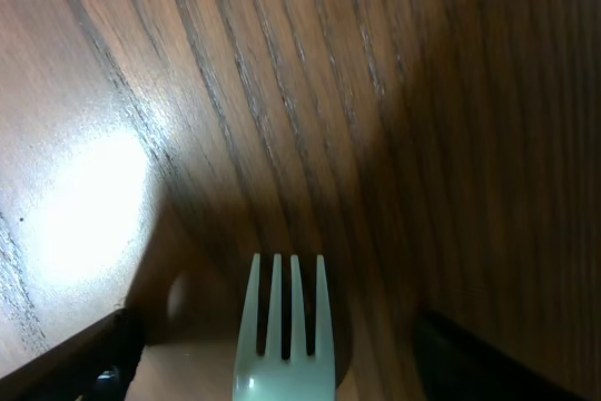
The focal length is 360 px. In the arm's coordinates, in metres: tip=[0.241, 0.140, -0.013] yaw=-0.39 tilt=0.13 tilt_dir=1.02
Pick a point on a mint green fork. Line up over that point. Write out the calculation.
Mint green fork: at (272, 379)
Spot straight below the gripper: (269, 328)
Gap right in the picture ~ 0.000 m
Gap up in the picture ~ -0.006 m
Picture right, in the arm's axes = (cos(yaw), sin(yaw)) = (cos(-0.39), sin(-0.39)) = (0.925, -0.380)
Picture up, in the arm's axes = (-sin(yaw), cos(yaw)) = (0.380, 0.925)
Move = gap right * picture right + gap up * picture up = 0.000 * (0.925, -0.380) + (-0.006) * (0.380, 0.925) = (-0.002, -0.006) m
New position = tip + move = (0.241, 0.140) + (-0.002, -0.006) = (0.239, 0.134) m
Distance to move = sqrt((-0.002)**2 + (-0.006)**2) = 0.006 m
Already lined up (within 0.02 m)? 0.006 < 0.02, so yes
